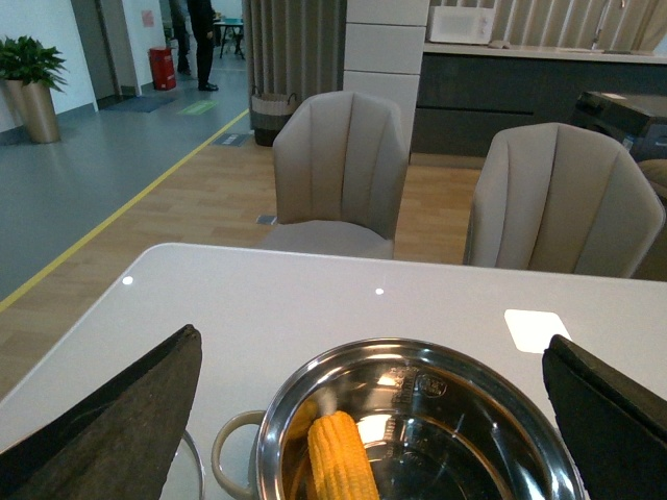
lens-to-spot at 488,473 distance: 376 mm
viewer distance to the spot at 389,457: 404 mm
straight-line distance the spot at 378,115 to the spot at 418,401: 1158 mm
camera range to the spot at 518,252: 1185 mm
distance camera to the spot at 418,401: 408 mm
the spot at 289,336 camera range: 622 mm
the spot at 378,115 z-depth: 1388 mm
